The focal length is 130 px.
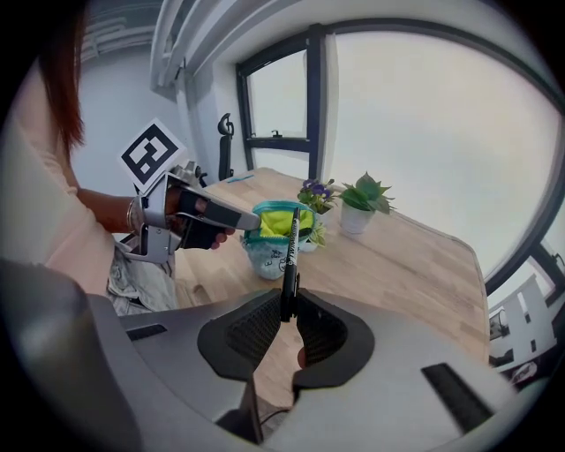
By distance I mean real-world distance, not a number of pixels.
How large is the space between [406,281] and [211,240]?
0.433 m

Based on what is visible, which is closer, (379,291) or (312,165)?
(379,291)

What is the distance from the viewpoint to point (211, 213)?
0.134 m

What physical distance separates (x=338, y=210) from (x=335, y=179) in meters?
0.626

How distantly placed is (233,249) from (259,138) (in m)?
1.329

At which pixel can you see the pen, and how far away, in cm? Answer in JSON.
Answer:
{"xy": [291, 252], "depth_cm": 13.1}

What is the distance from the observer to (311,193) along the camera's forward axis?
34.5 centimetres

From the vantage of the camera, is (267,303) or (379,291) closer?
(267,303)

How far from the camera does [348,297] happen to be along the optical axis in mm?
251

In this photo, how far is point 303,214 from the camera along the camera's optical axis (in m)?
0.215

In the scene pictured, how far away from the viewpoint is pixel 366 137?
2.258 feet

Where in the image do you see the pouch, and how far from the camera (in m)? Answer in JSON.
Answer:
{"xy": [270, 238], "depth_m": 0.183}

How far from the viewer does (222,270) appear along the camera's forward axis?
311mm

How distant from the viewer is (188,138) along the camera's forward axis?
1376 mm

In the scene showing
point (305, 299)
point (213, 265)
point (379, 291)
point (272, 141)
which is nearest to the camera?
point (305, 299)

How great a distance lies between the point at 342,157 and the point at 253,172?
65.7 cm

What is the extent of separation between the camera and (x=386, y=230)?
39.8 cm

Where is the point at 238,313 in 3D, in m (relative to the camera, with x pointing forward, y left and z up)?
(0.063, 0.028, -0.049)

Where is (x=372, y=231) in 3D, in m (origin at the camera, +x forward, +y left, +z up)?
(0.399, -0.278, -0.021)
